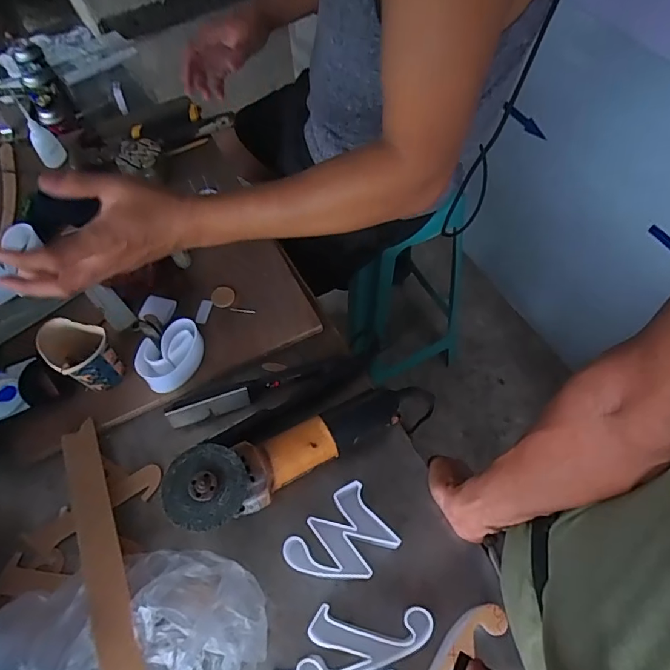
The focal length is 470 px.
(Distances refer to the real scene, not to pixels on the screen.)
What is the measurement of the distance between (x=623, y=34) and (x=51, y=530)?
4.457ft

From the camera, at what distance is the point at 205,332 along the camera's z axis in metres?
0.667

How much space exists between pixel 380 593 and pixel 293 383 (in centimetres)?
26.5

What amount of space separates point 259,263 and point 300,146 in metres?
0.244

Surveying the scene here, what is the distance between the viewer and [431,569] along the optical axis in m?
0.530

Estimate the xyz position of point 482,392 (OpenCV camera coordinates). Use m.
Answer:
(0.452, 0.177, 1.438)

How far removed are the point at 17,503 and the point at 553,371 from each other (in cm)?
139.8

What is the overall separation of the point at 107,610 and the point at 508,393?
1.224m

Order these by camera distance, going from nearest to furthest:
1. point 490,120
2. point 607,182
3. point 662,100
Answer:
1. point 490,120
2. point 662,100
3. point 607,182

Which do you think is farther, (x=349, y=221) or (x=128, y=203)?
(x=349, y=221)

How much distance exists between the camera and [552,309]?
1.617m

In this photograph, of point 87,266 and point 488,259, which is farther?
point 488,259

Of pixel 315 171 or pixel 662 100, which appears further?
pixel 662 100

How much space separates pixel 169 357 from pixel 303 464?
22.7 cm

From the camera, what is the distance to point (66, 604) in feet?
1.601

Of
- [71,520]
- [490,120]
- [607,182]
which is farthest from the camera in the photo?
[607,182]

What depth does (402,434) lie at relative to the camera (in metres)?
0.602

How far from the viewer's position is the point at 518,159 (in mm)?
1343

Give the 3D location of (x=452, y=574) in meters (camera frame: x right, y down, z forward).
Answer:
(0.132, 0.268, 0.526)

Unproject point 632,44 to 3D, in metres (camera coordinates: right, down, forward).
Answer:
(0.642, -0.626, 1.012)

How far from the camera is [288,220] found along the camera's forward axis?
0.480m

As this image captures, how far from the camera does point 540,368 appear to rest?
1477mm

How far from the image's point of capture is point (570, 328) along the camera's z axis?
1613 mm
